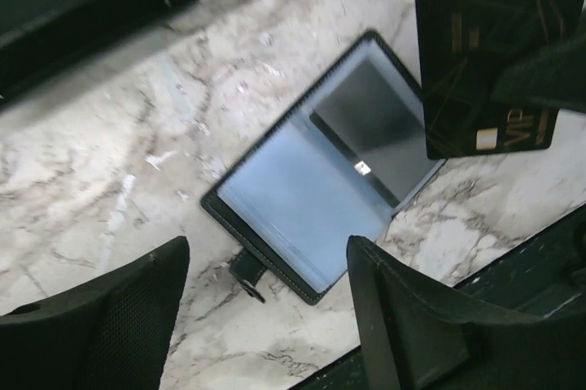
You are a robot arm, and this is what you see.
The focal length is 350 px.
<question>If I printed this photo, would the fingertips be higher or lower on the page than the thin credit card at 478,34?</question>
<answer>The fingertips are lower in the photo.</answer>
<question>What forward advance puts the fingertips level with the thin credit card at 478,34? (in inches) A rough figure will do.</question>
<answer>The along-axis distance from the fingertips to the thin credit card at 478,34 works out to 2 inches.</answer>
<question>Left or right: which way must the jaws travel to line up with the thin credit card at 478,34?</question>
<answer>The thin credit card at 478,34 lies to the gripper's right.</answer>
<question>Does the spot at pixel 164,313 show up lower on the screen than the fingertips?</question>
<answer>Yes.</answer>
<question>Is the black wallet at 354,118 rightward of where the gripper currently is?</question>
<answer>yes</answer>
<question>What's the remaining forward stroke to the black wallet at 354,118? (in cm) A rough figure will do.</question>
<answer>Depth-wise, along the approach, the black wallet at 354,118 lies in front of the fingers by 10 centimetres.</answer>
